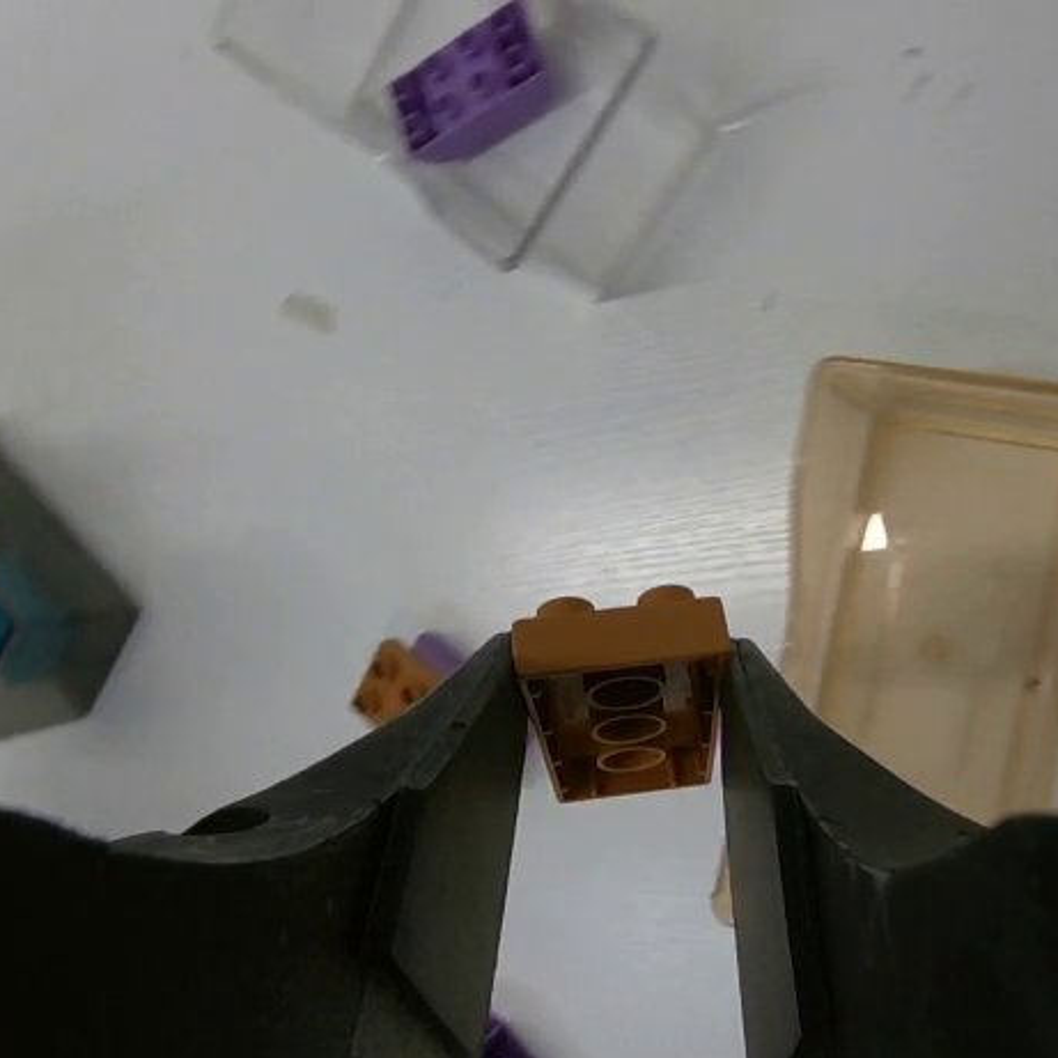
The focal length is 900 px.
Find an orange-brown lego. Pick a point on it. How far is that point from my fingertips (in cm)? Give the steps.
Where the fingertips would meet: at (622, 660), depth ≈ 14.9 cm
Orange-brown lego: at (400, 678), depth ≈ 33.8 cm
Ahead = object depth - fingertip depth = 33.8 - 14.9 = 18.9 cm
Right of the fingertips ≈ -9.1 cm
Down from the fingertips ≈ 3.1 cm
Straight-line distance = sqrt(ahead^2 + right^2 + down^2) = sqrt(18.9^2 + (-9.1)^2 + 3.1^2) = 21.2 cm
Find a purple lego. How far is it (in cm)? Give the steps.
Location: (471, 92)
Edge pixels: (403, 134), (538, 50)
Size in pixels = sqrt((538 - 403)^2 + (134 - 50)^2) = 159 px
True size ≈ 6.0 cm
Distance = focal length * true size / size in pixels = 900 * 6.0 / 159 = 34.0 cm
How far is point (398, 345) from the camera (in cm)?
36.9
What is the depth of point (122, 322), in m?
0.431
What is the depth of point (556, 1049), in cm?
34.8
